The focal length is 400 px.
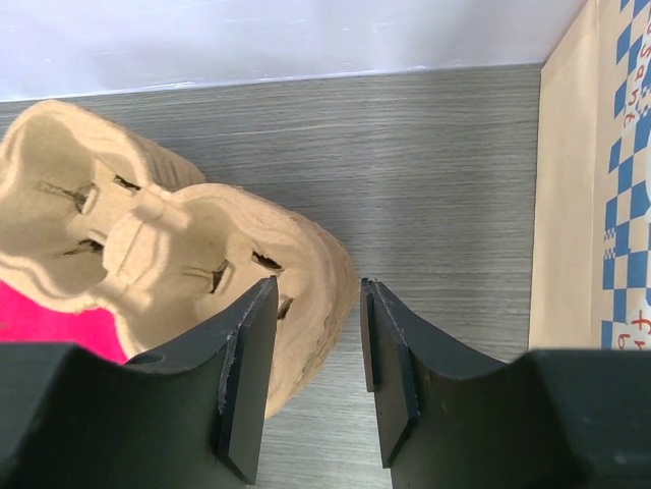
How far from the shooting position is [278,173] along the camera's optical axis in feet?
0.969

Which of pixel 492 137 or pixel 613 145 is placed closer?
pixel 613 145

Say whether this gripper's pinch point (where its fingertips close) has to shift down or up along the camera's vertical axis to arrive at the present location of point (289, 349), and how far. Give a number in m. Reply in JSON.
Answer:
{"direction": "down", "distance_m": 0.029}

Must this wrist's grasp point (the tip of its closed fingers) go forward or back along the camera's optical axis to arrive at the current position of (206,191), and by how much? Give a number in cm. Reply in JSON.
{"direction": "forward", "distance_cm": 4.0}

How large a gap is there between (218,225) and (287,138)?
115 mm

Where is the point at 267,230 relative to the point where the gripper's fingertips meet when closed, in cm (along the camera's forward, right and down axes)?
(3.3, -2.5, -2.4)

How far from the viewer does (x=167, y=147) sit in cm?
31.7

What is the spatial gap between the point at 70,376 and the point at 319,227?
15.5 cm

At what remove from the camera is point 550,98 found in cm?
24.3

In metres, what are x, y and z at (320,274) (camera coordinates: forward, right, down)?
(0.174, -0.003, 0.013)

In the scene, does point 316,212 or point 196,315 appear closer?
point 196,315

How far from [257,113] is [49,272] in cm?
17.6

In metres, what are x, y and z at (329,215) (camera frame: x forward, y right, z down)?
(0.284, 0.001, -0.020)

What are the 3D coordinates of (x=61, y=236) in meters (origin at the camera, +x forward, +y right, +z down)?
(0.243, -0.164, -0.004)

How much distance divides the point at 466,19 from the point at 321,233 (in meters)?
0.158

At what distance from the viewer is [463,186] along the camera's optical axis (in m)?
0.268

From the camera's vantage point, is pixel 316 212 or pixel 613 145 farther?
pixel 316 212

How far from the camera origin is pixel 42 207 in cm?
24.0

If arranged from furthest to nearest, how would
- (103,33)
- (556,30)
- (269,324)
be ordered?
(103,33), (556,30), (269,324)

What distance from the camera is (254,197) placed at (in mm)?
185

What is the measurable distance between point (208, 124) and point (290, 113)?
0.221 ft

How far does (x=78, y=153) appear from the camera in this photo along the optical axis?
0.787ft

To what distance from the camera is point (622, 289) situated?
0.143 metres

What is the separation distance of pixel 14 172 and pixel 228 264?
133 mm

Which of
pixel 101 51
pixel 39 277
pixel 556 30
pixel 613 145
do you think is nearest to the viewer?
pixel 613 145

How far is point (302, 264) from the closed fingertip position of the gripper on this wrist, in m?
0.052

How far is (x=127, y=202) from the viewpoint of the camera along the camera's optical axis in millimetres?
246
